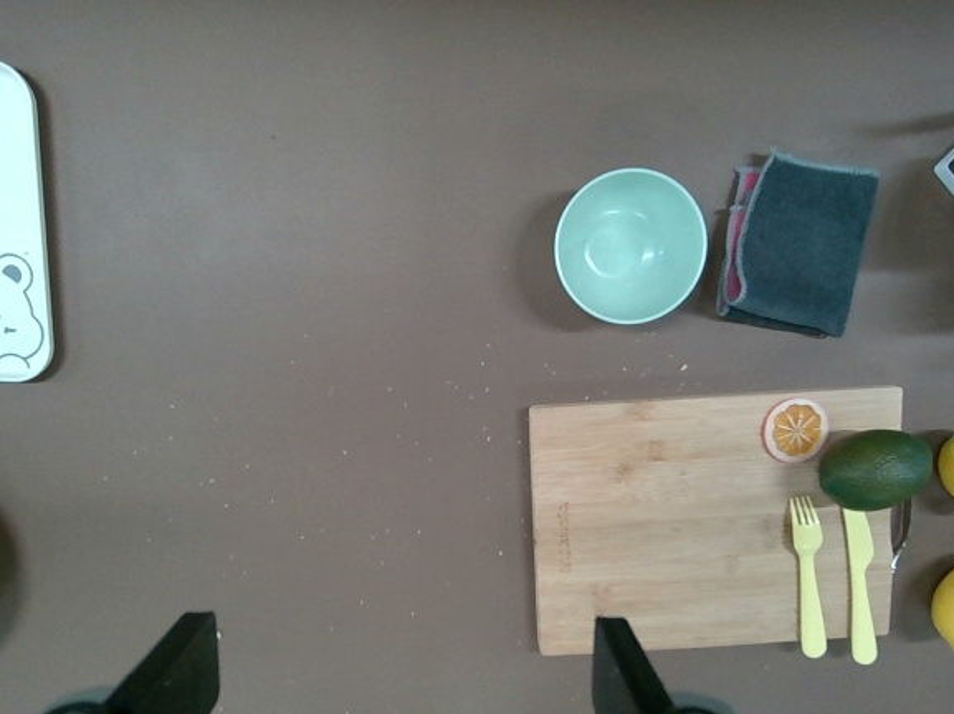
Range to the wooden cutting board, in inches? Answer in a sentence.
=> The wooden cutting board sits about 22.6 in away.
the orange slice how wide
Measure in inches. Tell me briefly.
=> Probably around 2.2 in.
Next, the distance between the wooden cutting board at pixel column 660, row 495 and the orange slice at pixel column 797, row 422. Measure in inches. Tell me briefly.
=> Just about 5.3 in.
